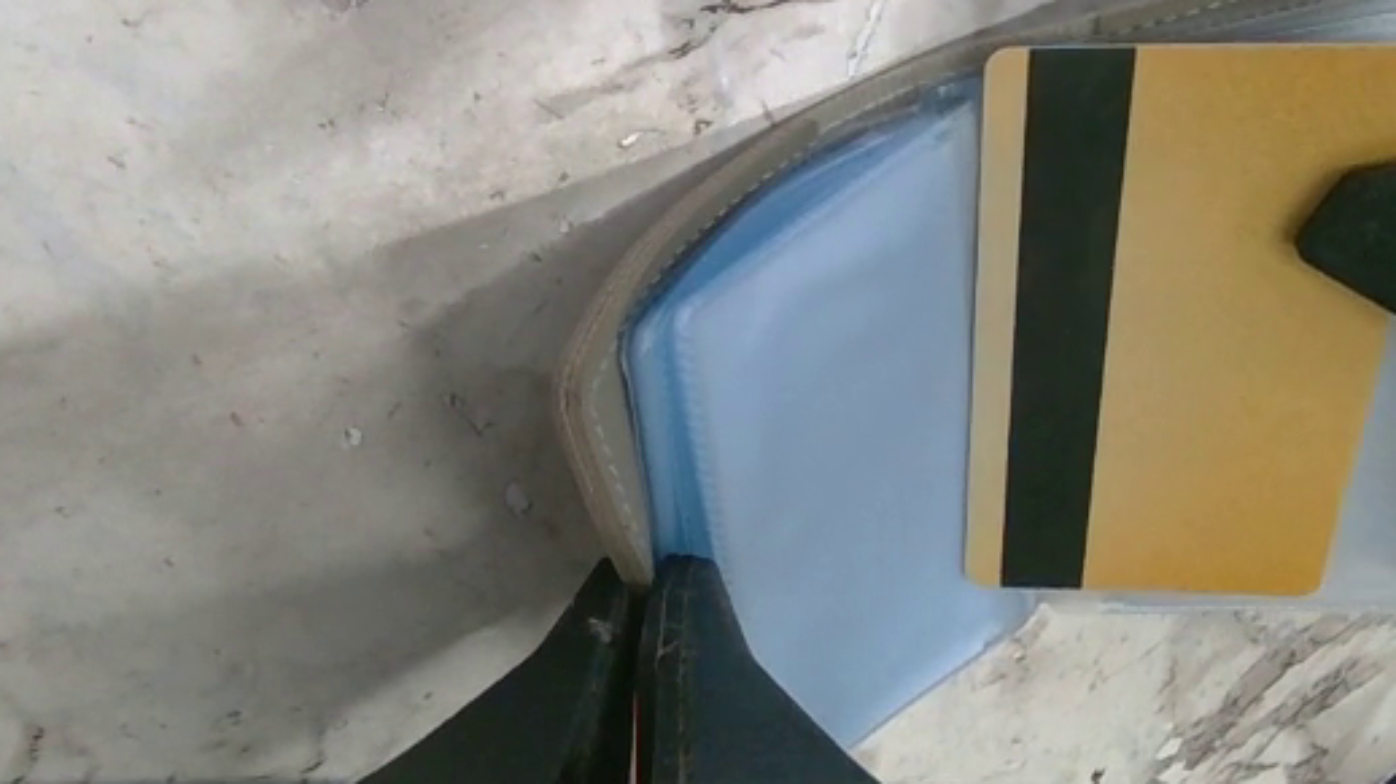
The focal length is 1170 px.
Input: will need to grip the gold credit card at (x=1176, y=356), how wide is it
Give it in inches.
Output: I'd say 2.1 inches.
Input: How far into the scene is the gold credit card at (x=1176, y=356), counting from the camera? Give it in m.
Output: The camera is 0.158 metres from the gold credit card at (x=1176, y=356).
